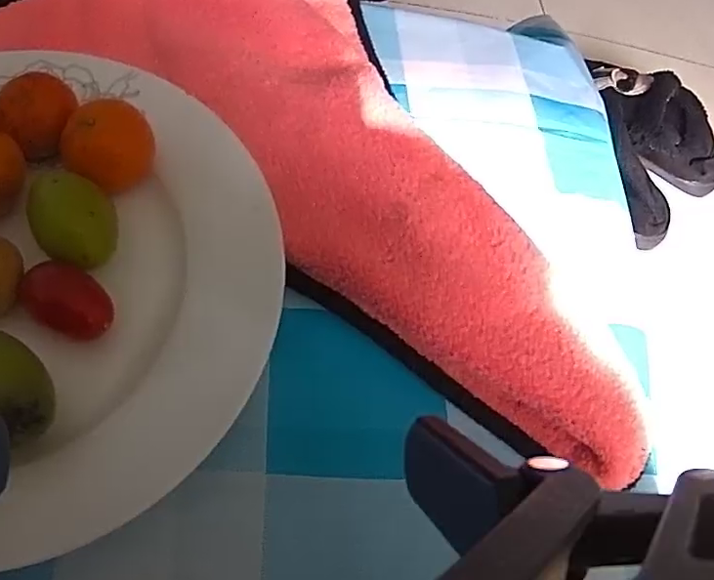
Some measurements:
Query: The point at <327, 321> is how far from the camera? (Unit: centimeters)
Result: 23.5 cm
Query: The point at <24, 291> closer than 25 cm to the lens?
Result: yes
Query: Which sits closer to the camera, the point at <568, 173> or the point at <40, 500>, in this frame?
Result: the point at <40, 500>
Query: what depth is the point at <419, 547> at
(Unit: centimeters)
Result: 20.2 cm
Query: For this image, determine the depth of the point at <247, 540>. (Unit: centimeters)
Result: 19.3 cm
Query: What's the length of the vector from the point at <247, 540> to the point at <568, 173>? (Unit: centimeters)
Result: 19.3 cm
